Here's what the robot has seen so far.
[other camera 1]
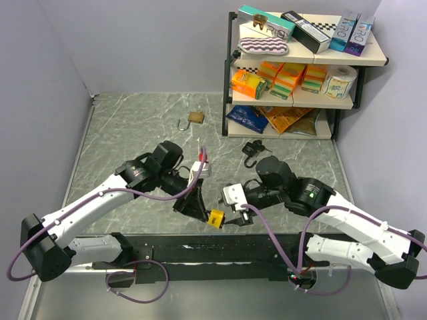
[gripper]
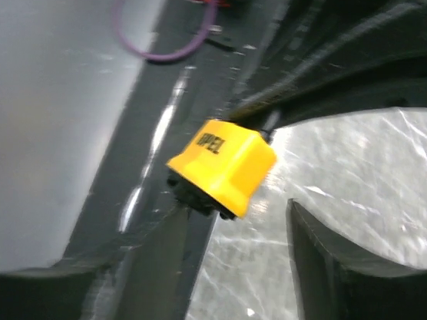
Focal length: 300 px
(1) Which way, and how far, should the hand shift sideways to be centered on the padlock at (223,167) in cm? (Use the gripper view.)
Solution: 0.4 centimetres to the left.
